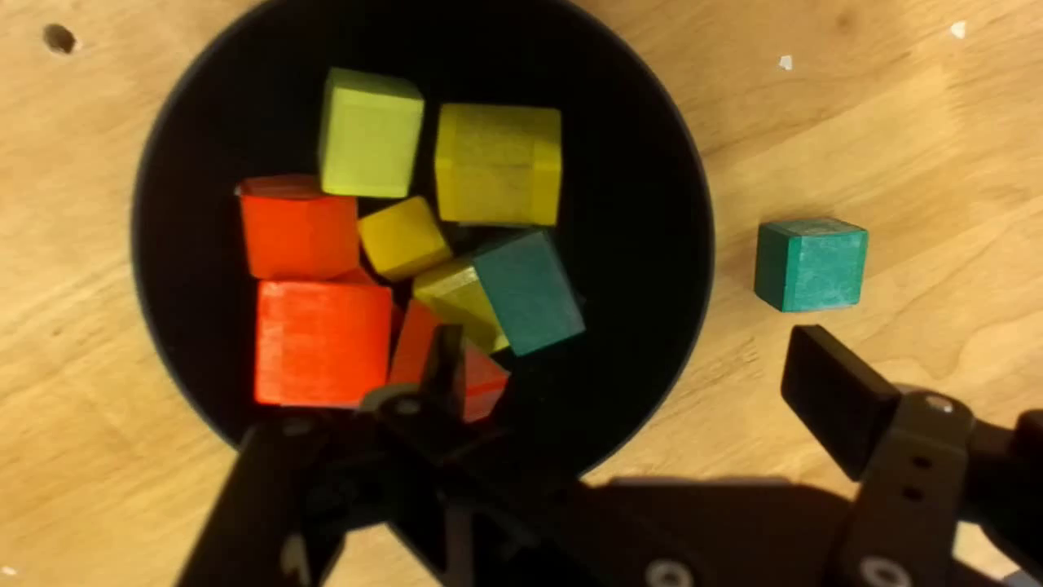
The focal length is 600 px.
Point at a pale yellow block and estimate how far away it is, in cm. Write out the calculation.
Position in the image: (371, 143)
Endpoints: (361, 196), (378, 74)
Size in pixels = sqrt((378 - 361)^2 + (196 - 74)^2) = 123 px
Actual size: about 3.9 cm
Distance = focal length * actual size / size in pixels = 600 * 3.9 / 123 = 19.0 cm
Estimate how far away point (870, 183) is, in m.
0.258
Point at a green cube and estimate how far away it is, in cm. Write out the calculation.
Position in the image: (823, 267)
Endpoints: (811, 218), (811, 311)
Size in pixels = 311 - 218 = 93 px
Actual size: about 3.8 cm
Distance = focal length * actual size / size in pixels = 600 * 3.8 / 93 = 24.5 cm
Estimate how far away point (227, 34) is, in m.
0.157
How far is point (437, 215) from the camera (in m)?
0.229
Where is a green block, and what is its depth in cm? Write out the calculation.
Position in the image: (530, 291)
Endpoints: (506, 239), (550, 345)
Size in pixels = sqrt((550 - 506)^2 + (345 - 239)^2) = 115 px
Actual size: about 4.1 cm
Distance = focal length * actual size / size in pixels = 600 * 4.1 / 115 = 21.4 cm
